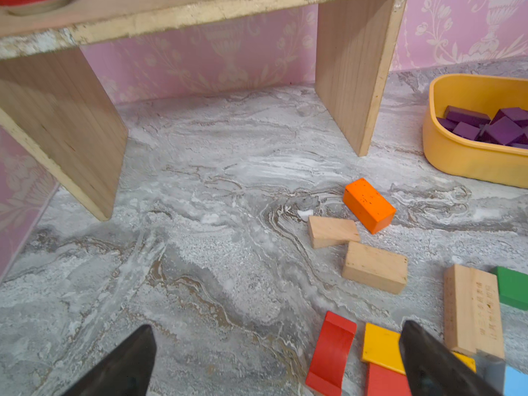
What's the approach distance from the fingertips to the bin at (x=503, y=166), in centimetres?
22.5 centimetres
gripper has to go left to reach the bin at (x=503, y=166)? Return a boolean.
False
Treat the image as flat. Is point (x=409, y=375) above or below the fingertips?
Below
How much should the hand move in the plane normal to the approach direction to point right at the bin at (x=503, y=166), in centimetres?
27.8 centimetres right, then 2.4 centimetres down
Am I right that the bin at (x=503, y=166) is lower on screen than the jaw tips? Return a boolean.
False
